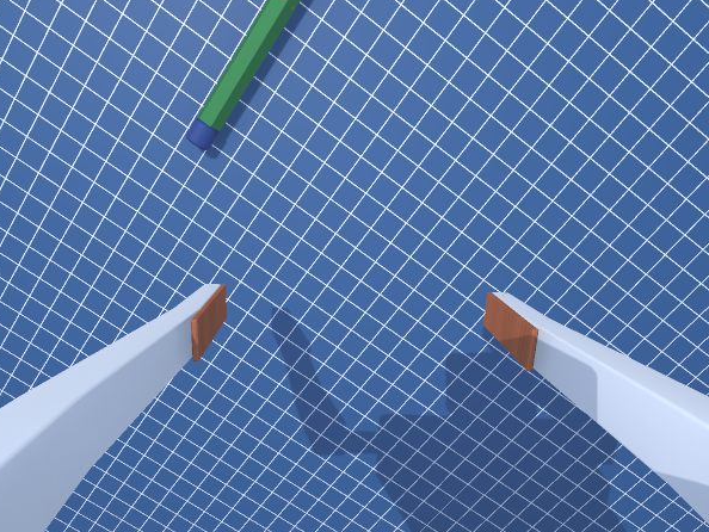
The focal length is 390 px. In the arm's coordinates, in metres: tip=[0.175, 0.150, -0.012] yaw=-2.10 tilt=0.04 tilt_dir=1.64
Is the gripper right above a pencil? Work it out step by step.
Pencil: at (252, 51)
Going straight down, the gripper lands at: (352, 266)
Error right in the picture ≈ -0.043 m
Error up in the picture ≈ 0.088 m
Picture right, in the arm's axes = (cos(yaw), sin(yaw)) = (cos(-2.10), sin(-2.10)) = (-0.505, -0.863)
Picture up, in the arm's axes = (-sin(yaw), cos(yaw)) = (0.863, -0.505)
Move = error right · picture right + error up · picture up = -0.043 · (-0.505, -0.863) + 0.088 · (0.863, -0.505) = (0.098, -0.007) m
New position = tip + move = (0.175, 0.150) + (0.098, -0.007) = (0.273, 0.143) m
Distance to move = √(0.098² + (-0.007)²) = 0.098 m
Lined up (within 0.02 m)? 0.098 ≥ 0.02, so no
